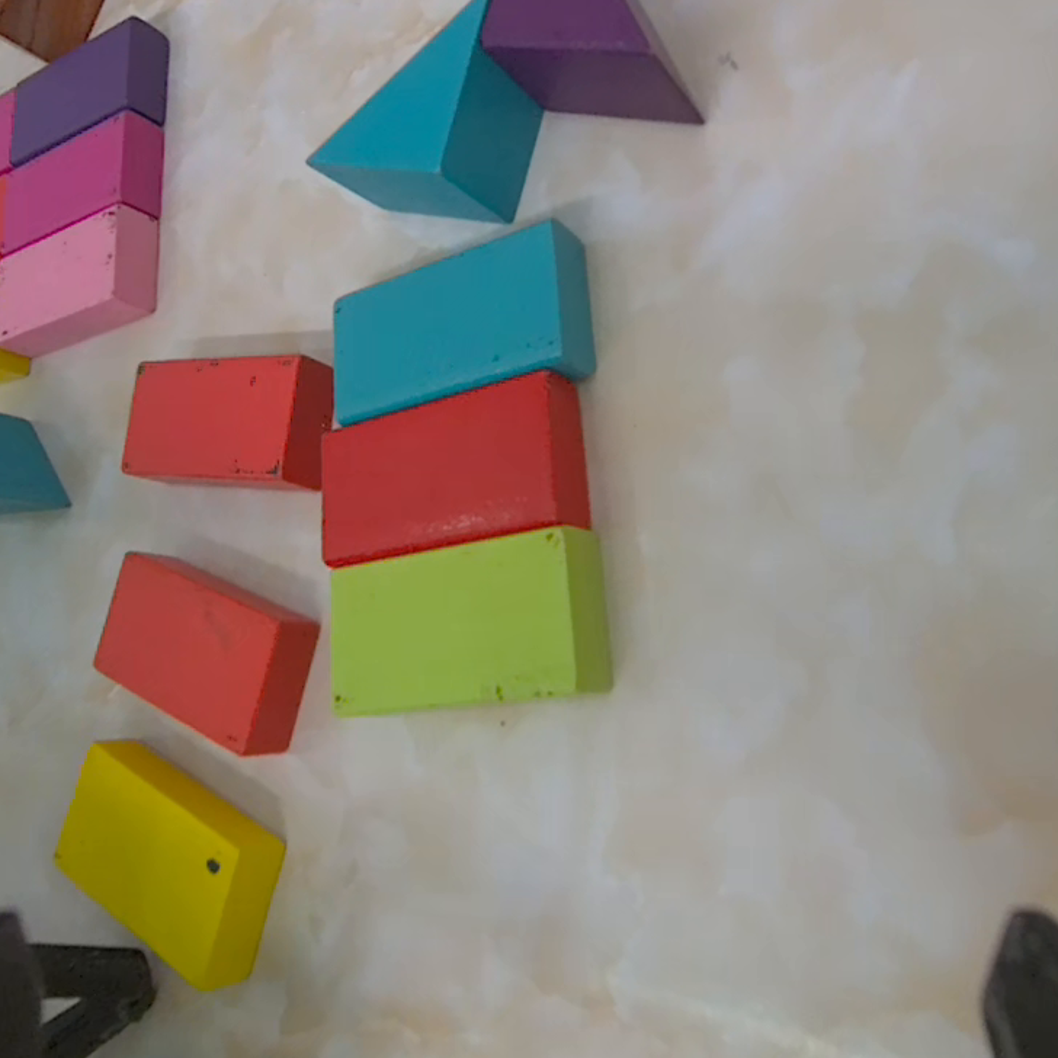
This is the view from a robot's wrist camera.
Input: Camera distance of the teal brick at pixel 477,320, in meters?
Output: 0.210 m
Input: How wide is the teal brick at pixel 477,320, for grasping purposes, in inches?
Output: 1.1 in
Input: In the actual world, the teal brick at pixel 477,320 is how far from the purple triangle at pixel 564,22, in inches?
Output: 2.3 in
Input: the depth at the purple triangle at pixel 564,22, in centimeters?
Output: 19.5 cm
